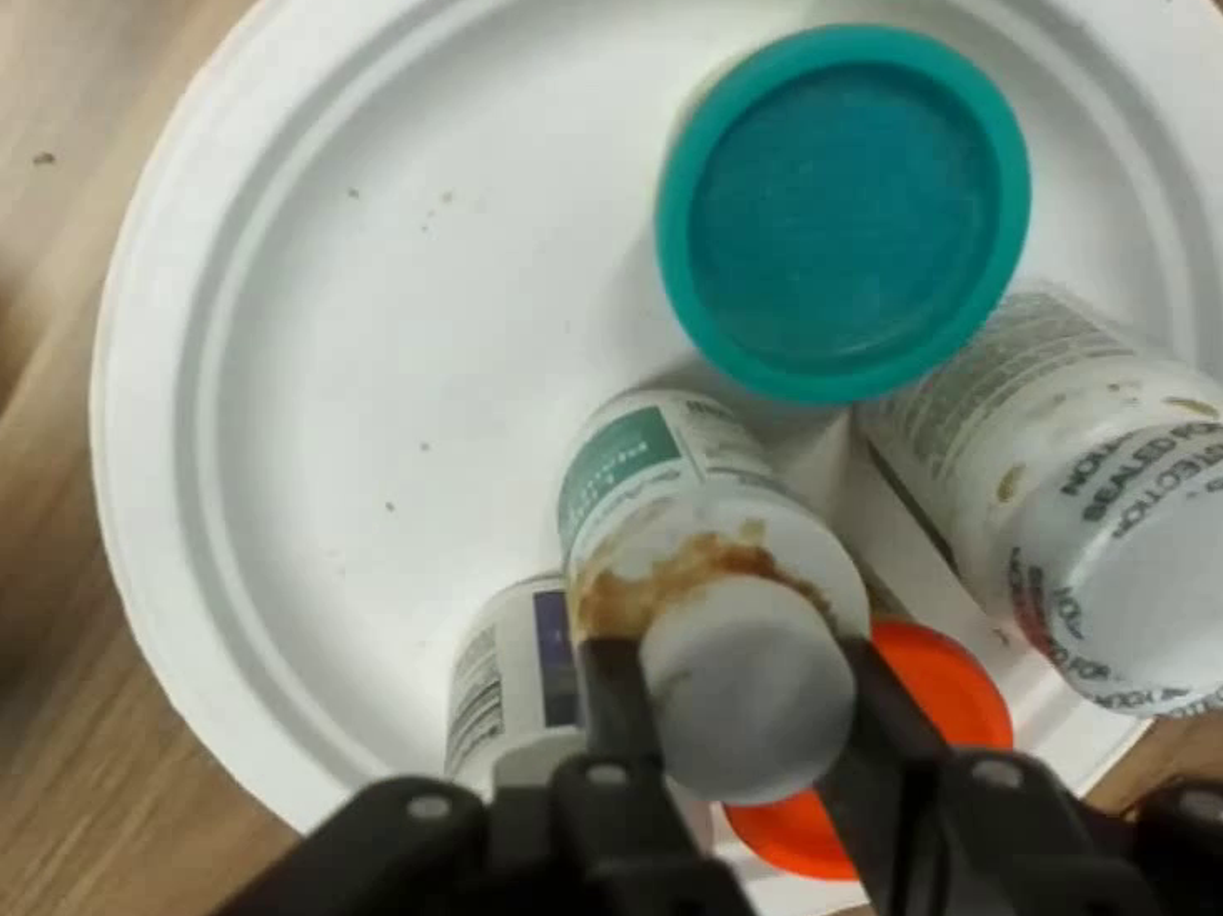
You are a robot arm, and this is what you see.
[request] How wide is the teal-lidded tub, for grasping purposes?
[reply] The real-world width of the teal-lidded tub is close to 5.1 cm.
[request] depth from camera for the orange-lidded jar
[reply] Relative to the camera, the orange-lidded jar sits at a depth of 20.3 cm.
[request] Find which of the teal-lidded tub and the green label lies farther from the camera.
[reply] Depth comparison of the teal-lidded tub and the green label: the farther is the green label.
